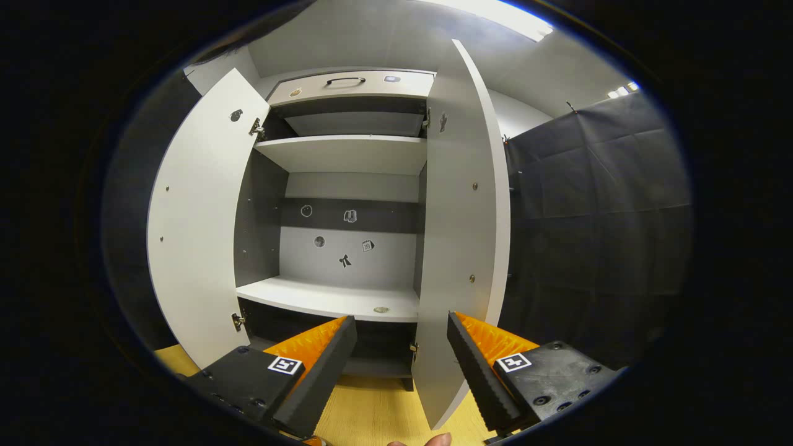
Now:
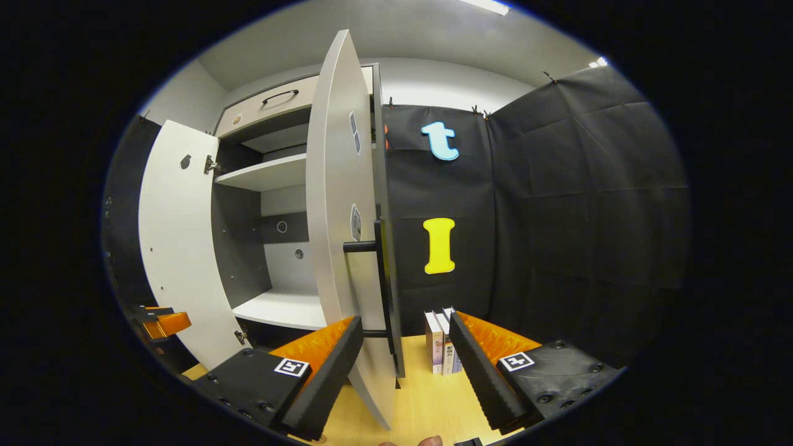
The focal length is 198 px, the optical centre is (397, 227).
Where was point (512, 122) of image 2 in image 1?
[530, 147]
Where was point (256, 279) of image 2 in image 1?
[266, 261]
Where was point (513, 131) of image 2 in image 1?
[530, 156]
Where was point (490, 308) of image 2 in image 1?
hidden
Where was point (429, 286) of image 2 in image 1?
hidden
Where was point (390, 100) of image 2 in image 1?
hidden
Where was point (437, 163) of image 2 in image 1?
hidden
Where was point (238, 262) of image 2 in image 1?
[253, 237]
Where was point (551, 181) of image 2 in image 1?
[561, 203]
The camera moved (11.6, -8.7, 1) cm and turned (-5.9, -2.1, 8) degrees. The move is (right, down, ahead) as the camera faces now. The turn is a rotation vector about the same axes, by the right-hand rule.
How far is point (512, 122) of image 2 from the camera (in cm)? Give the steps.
In image 1: (530, 147)
Lens distortion: too large to triangulate
Depth: about 77.6 cm
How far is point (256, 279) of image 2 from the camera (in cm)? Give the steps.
In image 1: (266, 261)
Lens distortion: too large to triangulate
Depth: about 57.8 cm
